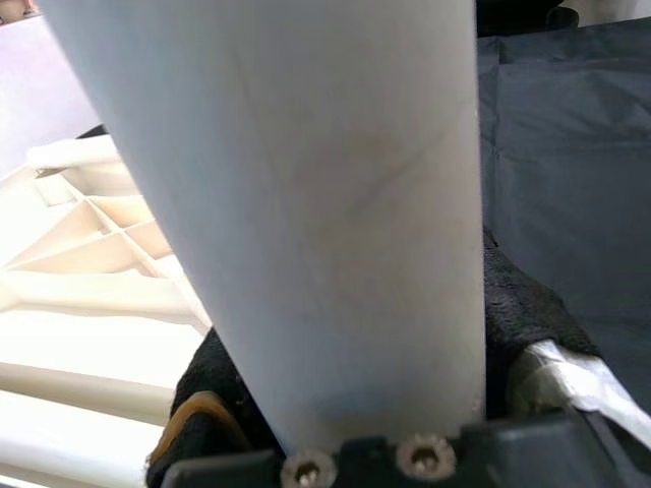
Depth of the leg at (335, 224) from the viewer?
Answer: Somewhere near 5.2 centimeters.
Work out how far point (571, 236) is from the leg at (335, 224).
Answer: My estimate is 23.9 centimeters.
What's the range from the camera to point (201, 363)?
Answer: Point (201, 363) sits about 6.6 centimeters away.
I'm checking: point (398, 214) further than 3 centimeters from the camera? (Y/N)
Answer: Y
